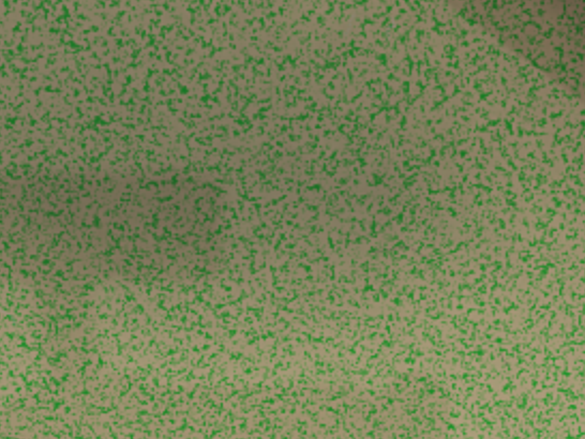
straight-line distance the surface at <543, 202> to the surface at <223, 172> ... 90 millimetres
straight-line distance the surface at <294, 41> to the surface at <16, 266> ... 103 millimetres
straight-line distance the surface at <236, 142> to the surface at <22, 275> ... 75 millimetres
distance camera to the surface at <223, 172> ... 242 millimetres
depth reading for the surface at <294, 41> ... 230 millimetres
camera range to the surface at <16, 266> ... 256 millimetres
